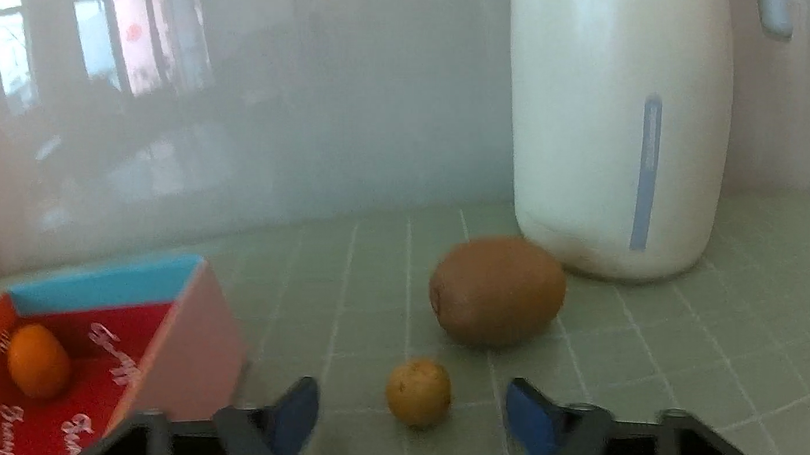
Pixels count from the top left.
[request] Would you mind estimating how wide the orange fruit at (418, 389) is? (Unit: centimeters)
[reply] 2.3 cm
